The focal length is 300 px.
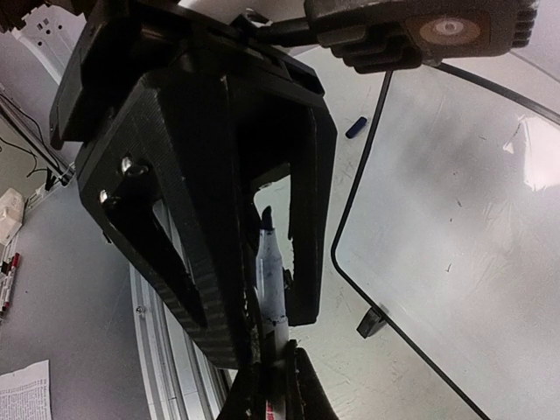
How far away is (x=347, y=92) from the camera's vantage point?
489mm

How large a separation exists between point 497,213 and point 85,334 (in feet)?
1.65

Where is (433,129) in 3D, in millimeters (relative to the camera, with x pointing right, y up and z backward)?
(109, 54, -181)

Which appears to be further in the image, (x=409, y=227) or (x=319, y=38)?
(x=409, y=227)

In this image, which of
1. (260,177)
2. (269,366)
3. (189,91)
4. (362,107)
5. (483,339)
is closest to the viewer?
(189,91)

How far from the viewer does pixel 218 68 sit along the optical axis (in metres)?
0.07

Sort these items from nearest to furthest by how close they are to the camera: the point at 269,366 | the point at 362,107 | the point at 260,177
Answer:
the point at 269,366 → the point at 260,177 → the point at 362,107

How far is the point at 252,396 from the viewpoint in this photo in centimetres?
6.4

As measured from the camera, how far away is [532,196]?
13.1 centimetres

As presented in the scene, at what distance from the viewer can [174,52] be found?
6.7 cm

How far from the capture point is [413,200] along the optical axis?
0.21 metres

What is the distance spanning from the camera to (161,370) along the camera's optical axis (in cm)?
29.6

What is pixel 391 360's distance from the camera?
0.800 feet

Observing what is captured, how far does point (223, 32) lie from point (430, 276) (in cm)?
21.0

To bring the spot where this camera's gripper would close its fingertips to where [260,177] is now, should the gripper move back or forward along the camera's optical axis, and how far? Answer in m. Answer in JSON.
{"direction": "forward", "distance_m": 0.024}

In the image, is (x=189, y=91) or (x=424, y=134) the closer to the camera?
(x=189, y=91)

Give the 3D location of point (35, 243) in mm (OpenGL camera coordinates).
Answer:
(-557, -79, -550)

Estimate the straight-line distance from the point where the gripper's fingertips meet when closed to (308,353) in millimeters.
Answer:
205

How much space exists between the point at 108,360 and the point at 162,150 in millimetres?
392

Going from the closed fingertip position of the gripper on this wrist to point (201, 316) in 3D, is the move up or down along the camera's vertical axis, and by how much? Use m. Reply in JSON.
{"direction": "up", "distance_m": 0.020}

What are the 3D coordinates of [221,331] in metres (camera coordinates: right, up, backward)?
(-0.014, -0.032, -0.074)

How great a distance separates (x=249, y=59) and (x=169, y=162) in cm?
4.3

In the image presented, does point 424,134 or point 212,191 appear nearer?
point 212,191

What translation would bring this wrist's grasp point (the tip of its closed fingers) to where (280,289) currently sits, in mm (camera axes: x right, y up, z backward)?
(0, 26, -1)

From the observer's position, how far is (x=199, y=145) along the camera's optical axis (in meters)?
0.06

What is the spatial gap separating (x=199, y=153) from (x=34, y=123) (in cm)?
74.3

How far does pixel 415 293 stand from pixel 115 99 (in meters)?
0.24
